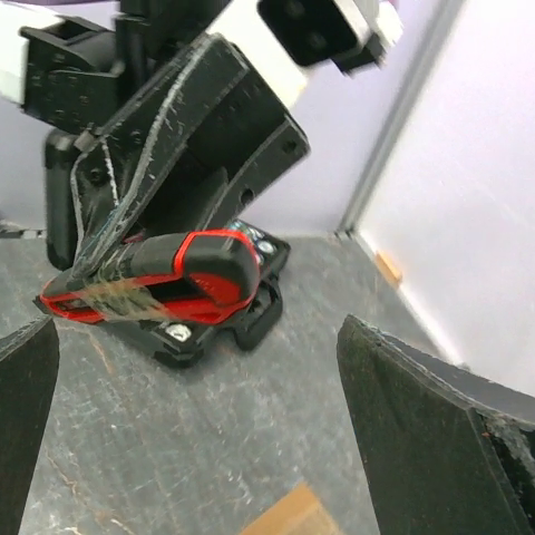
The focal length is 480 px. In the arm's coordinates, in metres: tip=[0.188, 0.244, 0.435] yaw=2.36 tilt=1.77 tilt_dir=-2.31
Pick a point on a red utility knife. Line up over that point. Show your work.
Red utility knife: at (176, 278)
Spot straight below the gripper: below the picture
Offset right in the picture ≈ -0.007 m
Offset up in the picture ≈ 0.021 m
Picture right, in the arm's axes = (cos(yaw), sin(yaw)) = (cos(2.36), sin(2.36)) = (-0.710, 0.704)
Picture up, in the arm's axes = (-sin(yaw), cos(yaw)) = (-0.704, -0.710)
Move = offset right × picture right + offset up × picture up = -0.007 × (-0.710, 0.704) + 0.021 × (-0.704, -0.710) = (-0.010, -0.020) m
Target = tip + move = (0.188, 0.244) + (-0.010, -0.020) = (0.178, 0.224) m
Length of the move = √((-0.010)² + (-0.020)²) = 0.022 m
Already lined up (within 0.02 m)? 0.022 ≥ 0.02, so no
